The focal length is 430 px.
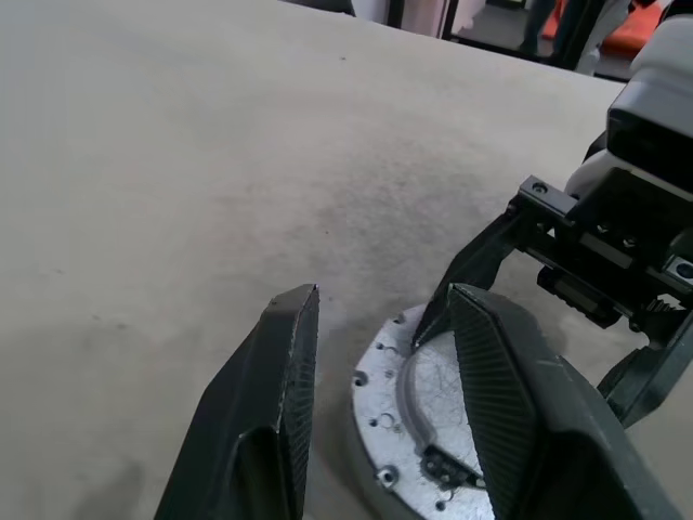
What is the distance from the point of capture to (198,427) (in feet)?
0.21

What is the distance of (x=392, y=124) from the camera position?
36.4cm

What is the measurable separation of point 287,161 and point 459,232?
129mm

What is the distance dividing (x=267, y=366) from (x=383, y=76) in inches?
16.84

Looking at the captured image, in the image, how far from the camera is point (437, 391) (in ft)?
0.51

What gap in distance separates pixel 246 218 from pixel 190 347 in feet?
0.31

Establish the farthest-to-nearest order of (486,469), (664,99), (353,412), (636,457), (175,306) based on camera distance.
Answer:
(175,306), (353,412), (664,99), (486,469), (636,457)

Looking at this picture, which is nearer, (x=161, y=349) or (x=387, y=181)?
(x=161, y=349)

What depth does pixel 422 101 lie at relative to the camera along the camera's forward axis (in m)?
0.40

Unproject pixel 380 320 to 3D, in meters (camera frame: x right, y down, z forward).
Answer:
(0.016, 0.026, 0.213)

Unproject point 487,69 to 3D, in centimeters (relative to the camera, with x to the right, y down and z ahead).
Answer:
(16.3, -23.2, 49.4)

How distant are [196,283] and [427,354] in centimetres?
12.1

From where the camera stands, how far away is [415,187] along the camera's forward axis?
299 mm

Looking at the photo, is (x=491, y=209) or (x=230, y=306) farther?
(x=491, y=209)

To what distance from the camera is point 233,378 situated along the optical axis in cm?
7.0

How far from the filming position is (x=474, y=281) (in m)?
0.18

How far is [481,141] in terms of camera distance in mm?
362

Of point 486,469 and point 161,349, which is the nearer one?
point 486,469

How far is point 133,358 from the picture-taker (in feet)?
0.59

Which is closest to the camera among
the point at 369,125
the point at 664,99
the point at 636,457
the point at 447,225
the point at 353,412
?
the point at 636,457

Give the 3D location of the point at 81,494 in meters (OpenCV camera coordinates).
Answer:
(-0.091, 0.077, 0.143)

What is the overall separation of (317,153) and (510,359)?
26.9 cm

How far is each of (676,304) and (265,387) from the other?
0.522 feet
